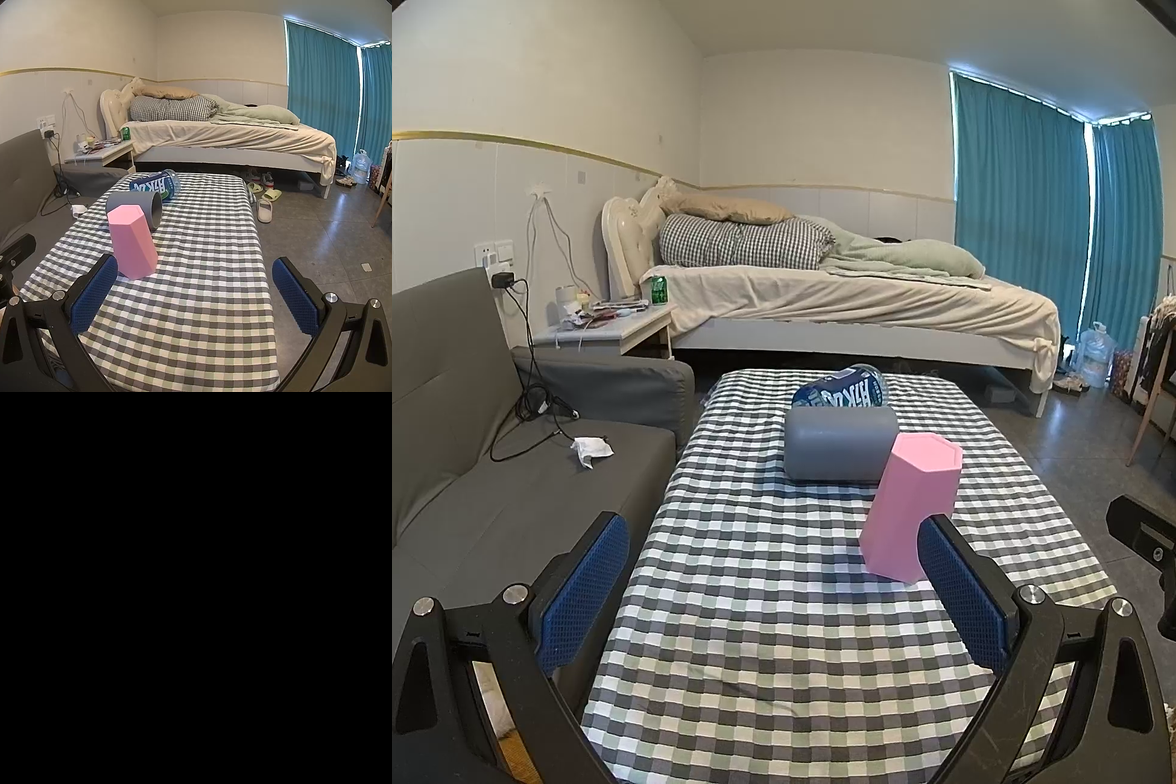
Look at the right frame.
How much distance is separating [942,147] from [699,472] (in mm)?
3323

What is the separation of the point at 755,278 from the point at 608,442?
3.229 ft

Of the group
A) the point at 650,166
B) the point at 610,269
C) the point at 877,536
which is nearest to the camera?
the point at 877,536

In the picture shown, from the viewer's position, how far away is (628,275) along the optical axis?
1515 millimetres

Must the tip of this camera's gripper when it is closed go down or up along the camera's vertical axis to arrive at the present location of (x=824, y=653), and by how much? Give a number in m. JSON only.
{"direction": "down", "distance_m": 0.114}

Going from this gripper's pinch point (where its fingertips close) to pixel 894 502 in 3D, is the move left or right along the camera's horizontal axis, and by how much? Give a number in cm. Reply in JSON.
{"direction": "right", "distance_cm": 7.6}

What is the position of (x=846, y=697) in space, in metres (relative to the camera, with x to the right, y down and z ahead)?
(0.037, 0.169, 0.153)

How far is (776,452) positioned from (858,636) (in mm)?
225

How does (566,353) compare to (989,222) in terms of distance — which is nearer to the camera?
(566,353)

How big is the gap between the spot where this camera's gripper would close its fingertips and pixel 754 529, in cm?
17.4

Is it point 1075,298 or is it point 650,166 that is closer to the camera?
point 650,166

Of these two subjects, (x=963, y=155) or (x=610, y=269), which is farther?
(x=963, y=155)

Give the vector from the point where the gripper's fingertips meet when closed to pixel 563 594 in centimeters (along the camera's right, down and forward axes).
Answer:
(-4.4, 0.2, -6.6)

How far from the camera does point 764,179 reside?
2.643 meters

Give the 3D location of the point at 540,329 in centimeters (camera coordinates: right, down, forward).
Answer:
(-87.0, -23.8, 112.2)

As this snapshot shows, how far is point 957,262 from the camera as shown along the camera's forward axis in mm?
1894

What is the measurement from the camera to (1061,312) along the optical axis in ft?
9.186

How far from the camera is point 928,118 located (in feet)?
7.674

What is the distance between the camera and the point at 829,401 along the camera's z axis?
15.14 inches

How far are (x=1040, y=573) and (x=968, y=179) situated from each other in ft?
10.860

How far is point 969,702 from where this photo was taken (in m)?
0.138

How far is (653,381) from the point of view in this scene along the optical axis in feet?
2.750

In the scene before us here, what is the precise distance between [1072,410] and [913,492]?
87.12 inches

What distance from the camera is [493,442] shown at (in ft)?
2.373

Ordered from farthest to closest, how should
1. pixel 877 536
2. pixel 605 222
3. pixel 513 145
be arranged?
pixel 605 222
pixel 513 145
pixel 877 536

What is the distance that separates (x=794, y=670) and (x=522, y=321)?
1.283 metres

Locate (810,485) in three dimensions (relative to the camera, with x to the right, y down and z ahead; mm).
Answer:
(25, 88, 341)
